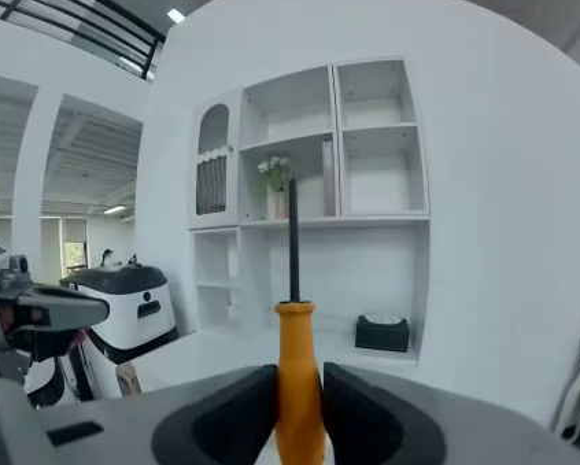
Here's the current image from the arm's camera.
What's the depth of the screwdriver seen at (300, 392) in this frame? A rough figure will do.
Around 9 centimetres.
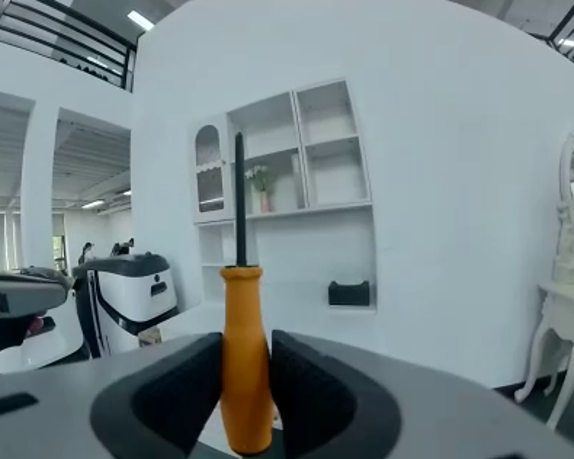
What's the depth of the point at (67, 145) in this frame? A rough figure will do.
Around 175 centimetres.
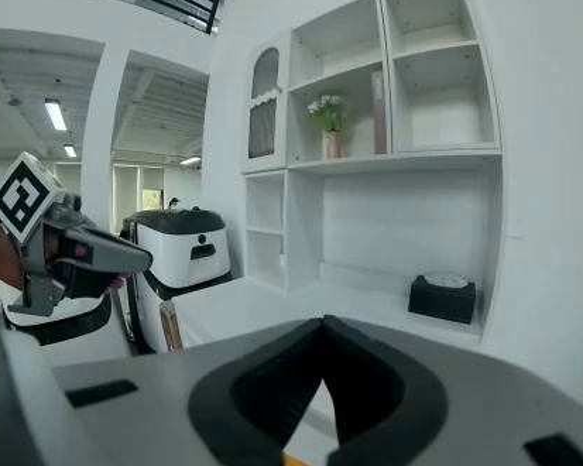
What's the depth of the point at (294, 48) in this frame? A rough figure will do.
Around 71 centimetres.
